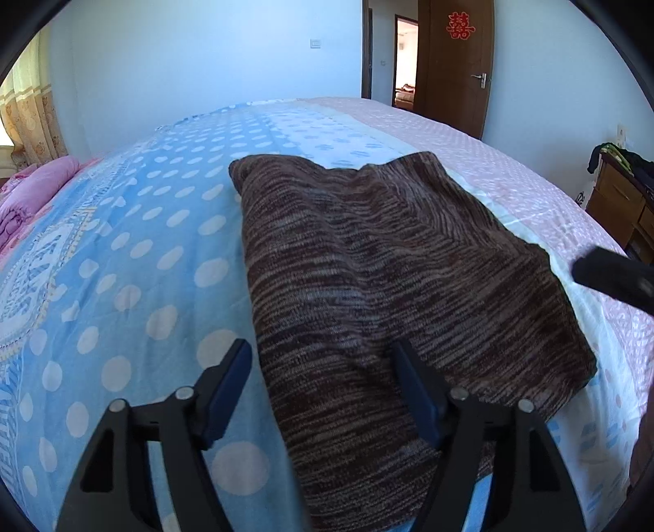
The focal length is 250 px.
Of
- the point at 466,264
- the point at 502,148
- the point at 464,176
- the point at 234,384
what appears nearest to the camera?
the point at 234,384

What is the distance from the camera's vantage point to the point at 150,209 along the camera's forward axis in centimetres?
27.1

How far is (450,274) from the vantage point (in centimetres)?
13.6

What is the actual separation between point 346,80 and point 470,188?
6.939 feet

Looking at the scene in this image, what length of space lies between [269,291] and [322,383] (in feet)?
0.160

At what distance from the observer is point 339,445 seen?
83 mm

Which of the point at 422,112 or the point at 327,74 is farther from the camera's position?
the point at 422,112

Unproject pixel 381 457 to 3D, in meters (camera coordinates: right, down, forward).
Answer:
(0.025, 0.072, 0.080)

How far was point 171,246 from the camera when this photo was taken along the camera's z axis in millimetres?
212

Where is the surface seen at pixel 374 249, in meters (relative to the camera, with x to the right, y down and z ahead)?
(0.032, -0.018, 0.144)

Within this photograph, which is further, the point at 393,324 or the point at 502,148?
the point at 502,148

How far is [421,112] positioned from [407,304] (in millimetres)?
2904

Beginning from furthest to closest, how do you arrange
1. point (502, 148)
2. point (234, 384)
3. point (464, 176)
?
point (502, 148), point (464, 176), point (234, 384)

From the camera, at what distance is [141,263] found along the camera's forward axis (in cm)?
19.9

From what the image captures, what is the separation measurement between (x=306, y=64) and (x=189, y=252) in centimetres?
214.3

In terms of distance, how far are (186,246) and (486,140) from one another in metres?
2.447

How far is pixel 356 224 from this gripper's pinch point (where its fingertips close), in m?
0.076

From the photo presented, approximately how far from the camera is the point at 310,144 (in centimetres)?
37.7

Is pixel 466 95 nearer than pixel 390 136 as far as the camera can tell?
No

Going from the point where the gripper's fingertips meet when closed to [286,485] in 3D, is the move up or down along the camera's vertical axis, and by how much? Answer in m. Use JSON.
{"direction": "down", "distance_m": 0.060}

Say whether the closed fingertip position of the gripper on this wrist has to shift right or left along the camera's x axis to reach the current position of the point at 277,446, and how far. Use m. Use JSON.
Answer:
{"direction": "left", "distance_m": 0.020}

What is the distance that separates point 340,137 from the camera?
414 mm

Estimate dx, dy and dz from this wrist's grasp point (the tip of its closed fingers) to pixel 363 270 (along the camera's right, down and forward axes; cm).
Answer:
(2.5, -3.9, 0.5)

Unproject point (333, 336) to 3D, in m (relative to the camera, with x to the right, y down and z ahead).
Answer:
(0.006, 0.025, 0.105)

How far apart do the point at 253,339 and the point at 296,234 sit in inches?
2.63

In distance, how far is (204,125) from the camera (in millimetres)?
654

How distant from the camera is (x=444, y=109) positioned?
1818 millimetres
